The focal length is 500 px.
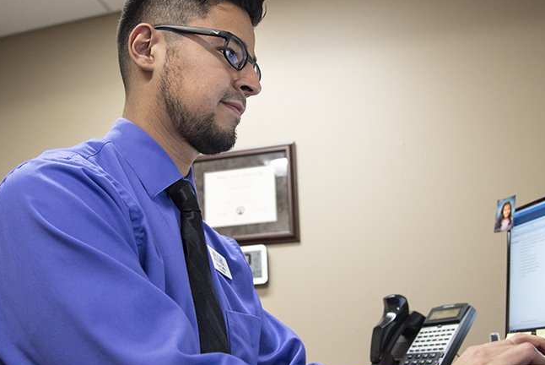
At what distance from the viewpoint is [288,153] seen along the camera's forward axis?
79.5 inches

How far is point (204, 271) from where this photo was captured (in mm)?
784

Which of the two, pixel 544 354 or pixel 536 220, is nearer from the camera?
pixel 544 354

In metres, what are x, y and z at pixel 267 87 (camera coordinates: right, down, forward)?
(-0.02, -0.40, 2.14)

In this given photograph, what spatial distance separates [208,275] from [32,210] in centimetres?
28

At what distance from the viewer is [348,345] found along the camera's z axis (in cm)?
176

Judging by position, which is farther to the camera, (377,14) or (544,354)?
(377,14)

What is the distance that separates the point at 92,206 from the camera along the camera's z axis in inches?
26.2

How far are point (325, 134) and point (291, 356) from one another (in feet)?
3.82

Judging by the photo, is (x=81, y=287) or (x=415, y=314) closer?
(x=81, y=287)

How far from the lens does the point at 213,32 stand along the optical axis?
3.49 ft

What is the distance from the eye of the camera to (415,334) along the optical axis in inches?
54.3

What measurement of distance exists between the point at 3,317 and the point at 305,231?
140 centimetres

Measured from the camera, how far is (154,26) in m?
1.10

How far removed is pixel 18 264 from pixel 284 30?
1.81 m

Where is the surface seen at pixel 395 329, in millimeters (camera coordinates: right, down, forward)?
(347, 416, 1363)

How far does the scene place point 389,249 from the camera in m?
1.82

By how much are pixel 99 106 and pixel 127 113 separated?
1.36 m

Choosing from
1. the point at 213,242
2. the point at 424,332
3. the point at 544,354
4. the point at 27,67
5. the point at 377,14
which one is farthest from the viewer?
the point at 27,67

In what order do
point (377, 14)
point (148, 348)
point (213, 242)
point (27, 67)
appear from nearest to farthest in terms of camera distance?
point (148, 348) → point (213, 242) → point (377, 14) → point (27, 67)

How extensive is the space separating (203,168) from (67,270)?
1.54 meters

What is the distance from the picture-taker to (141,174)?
848 mm

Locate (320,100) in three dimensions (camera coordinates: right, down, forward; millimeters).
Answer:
(199, -335, 2067)
